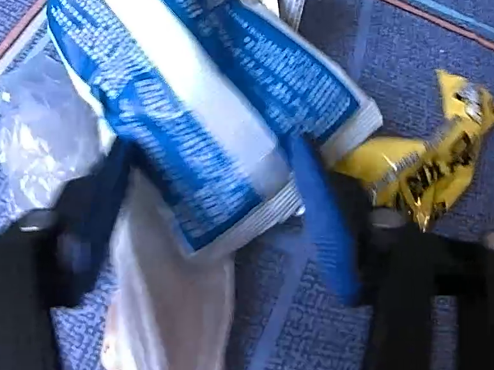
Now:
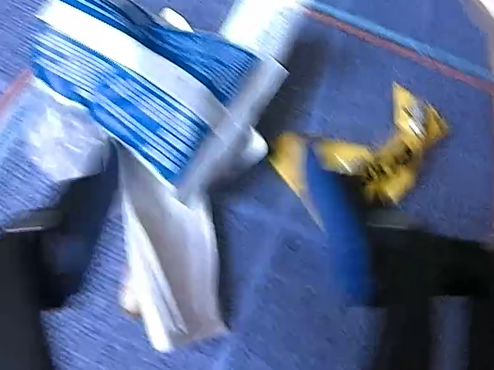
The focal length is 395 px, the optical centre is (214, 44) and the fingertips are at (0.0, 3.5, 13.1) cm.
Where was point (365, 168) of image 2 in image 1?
[420, 169]
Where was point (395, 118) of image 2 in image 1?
[447, 108]
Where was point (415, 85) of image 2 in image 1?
[463, 67]
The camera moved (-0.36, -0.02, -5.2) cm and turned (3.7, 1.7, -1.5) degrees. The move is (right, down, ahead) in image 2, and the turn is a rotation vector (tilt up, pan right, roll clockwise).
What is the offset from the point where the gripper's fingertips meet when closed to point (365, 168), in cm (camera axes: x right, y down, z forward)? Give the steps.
Same point in image 1: (420, 169)
Lens distortion: too large to triangulate
Estimated depth ≈ 20.3 cm
Right of the camera ≈ 8.5 cm
Down from the camera ≈ 7.0 cm
Offset = (right, down, depth) - fingertips = (8.5, 7.0, 20.3) - (0.0, 3.5, 13.1) = (8.5, 3.5, 7.2) cm
Between the fingers? no
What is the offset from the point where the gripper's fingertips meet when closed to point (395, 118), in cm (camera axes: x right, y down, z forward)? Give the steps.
Same point in image 1: (447, 108)
Lens distortion: too large to triangulate
Estimated depth ≈ 23.3 cm
Right of the camera ≈ 11.7 cm
Down from the camera ≈ 4.8 cm
Offset = (right, down, depth) - fingertips = (11.7, 4.8, 23.3) - (0.0, 3.5, 13.1) = (11.7, 1.3, 10.2) cm
Between the fingers? no
